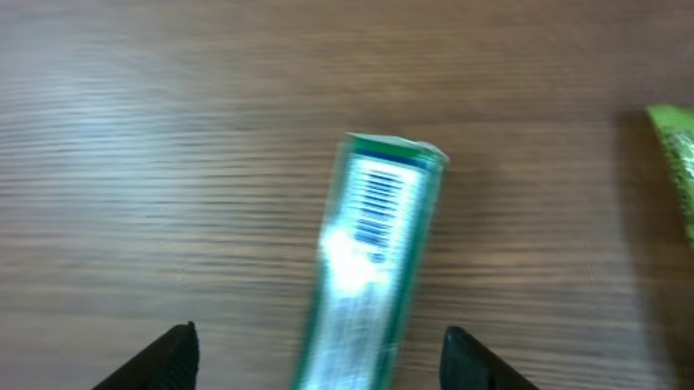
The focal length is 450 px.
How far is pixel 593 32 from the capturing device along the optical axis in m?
0.142

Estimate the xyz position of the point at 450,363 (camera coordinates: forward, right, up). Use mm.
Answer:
(90, 20, -33)

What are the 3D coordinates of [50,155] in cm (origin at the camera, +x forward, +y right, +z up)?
(16.5, -11.5, 1.5)

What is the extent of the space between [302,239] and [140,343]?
73 millimetres

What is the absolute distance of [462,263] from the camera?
14.7 cm

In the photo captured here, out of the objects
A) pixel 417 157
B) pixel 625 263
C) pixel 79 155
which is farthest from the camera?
pixel 79 155

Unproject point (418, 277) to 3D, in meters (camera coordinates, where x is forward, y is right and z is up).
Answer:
(0.149, 0.023, -0.027)

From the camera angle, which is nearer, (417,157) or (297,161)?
(417,157)

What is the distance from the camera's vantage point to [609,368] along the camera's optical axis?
14.2 centimetres

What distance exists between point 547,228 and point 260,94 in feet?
0.342

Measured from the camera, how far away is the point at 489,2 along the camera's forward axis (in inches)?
5.75

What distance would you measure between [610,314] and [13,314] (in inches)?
8.38

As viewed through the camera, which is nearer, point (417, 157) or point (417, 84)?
point (417, 157)

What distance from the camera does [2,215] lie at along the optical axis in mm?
167

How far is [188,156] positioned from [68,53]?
0.065m

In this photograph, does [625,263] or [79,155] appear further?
[79,155]

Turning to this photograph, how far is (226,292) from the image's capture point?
15.7cm

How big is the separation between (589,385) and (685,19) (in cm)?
11.5

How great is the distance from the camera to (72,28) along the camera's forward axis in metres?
0.164

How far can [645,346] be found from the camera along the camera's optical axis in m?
0.141

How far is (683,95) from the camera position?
13.9 cm

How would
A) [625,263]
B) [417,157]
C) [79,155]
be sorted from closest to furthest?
1. [417,157]
2. [625,263]
3. [79,155]

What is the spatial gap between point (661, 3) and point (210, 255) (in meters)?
0.166
